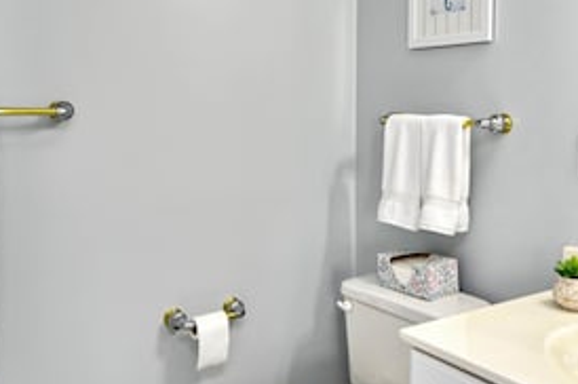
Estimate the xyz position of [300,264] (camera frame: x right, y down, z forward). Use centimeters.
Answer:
(5, 24, 212)

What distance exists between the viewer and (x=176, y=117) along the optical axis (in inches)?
72.4

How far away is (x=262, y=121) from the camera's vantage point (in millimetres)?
1974

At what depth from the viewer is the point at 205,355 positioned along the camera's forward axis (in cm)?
187

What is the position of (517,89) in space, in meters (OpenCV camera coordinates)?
(0.62, -0.28, 1.51)

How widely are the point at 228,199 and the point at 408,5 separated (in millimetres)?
858

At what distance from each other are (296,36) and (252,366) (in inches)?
43.2

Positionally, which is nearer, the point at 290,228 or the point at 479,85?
the point at 479,85

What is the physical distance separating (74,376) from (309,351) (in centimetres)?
75

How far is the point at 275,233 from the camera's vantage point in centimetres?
205

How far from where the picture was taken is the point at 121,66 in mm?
1742

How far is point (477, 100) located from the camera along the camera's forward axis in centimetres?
163

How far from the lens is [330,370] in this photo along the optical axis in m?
2.23

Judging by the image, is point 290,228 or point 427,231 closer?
point 427,231

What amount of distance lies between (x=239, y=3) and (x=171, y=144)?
495mm

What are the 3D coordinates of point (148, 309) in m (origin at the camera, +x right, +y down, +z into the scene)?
(-0.39, 0.33, 1.87)

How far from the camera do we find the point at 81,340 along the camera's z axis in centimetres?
179

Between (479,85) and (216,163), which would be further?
(216,163)

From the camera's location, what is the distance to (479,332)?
3.80ft

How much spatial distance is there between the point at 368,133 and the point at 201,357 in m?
0.89

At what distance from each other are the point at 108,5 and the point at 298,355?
4.23ft
